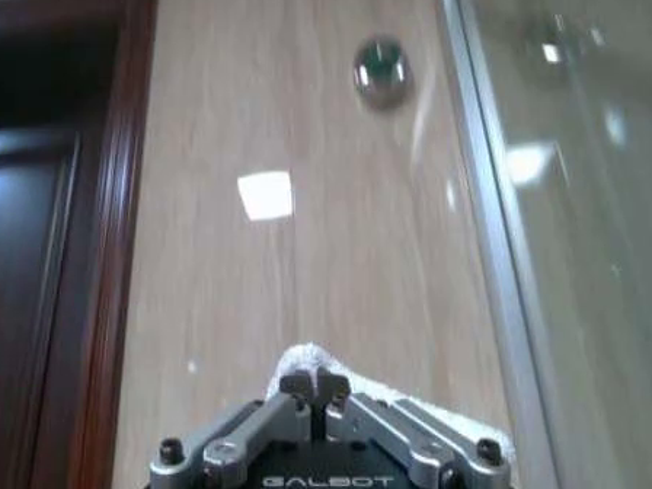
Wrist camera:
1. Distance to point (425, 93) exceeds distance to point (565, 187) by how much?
about 0.137 m
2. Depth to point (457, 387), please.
about 0.568 m
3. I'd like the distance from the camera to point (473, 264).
about 0.619 m
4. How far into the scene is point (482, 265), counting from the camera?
about 0.619 m
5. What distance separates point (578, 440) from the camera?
about 0.508 m
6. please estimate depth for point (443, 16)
about 0.753 m
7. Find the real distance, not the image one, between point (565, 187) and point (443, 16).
about 0.298 m
